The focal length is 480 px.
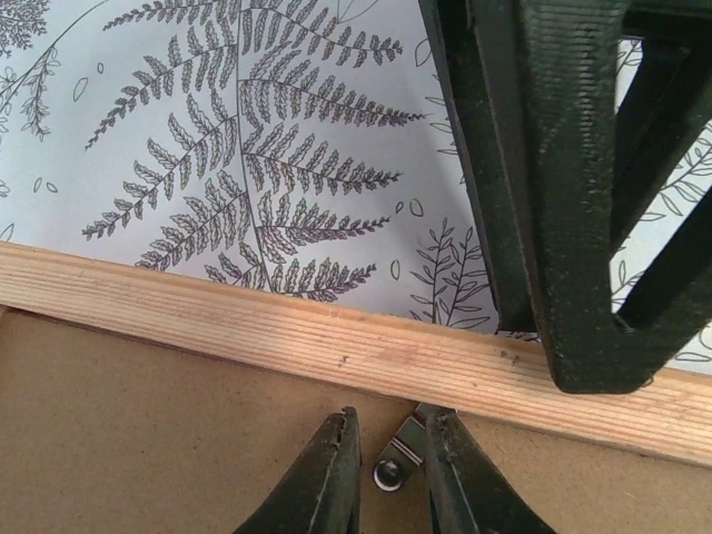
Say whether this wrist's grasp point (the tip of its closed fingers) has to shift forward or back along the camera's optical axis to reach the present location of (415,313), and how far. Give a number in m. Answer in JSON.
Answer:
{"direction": "forward", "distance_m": 0.021}

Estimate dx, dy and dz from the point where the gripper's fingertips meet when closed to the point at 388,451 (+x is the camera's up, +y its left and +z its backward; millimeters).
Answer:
(-3, 0, -3)

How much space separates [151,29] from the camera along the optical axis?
0.157m

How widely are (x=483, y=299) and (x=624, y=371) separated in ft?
0.136

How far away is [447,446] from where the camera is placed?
74mm

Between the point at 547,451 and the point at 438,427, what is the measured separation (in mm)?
31

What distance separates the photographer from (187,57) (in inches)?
5.94

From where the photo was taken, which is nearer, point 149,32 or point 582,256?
point 582,256

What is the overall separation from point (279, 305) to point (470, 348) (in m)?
0.040

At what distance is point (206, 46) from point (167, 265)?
0.228 ft

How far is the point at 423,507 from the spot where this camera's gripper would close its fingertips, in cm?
1.6

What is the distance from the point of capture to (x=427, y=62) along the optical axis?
0.131m

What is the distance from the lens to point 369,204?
0.412 feet

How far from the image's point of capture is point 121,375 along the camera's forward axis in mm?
116

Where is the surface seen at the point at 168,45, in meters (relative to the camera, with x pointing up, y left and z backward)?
(0.070, 0.059, -0.154)

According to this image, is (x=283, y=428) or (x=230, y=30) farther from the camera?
(x=230, y=30)

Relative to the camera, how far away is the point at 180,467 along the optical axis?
0.108m

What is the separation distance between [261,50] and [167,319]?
3.38 inches

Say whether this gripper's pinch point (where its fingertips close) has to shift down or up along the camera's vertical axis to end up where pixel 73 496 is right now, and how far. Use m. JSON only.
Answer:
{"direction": "down", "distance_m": 0.018}

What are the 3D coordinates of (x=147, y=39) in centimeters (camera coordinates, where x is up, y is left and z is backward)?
(7.3, 6.7, -15.6)

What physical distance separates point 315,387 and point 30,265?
0.251 feet

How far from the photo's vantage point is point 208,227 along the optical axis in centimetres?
13.5

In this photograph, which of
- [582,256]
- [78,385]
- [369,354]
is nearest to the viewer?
[582,256]

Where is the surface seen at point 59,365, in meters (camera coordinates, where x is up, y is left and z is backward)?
(-0.024, 0.072, -0.120)

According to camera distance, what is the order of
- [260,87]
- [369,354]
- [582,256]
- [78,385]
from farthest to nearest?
1. [260,87]
2. [78,385]
3. [369,354]
4. [582,256]

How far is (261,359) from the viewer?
101 mm

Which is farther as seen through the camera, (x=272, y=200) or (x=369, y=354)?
(x=272, y=200)
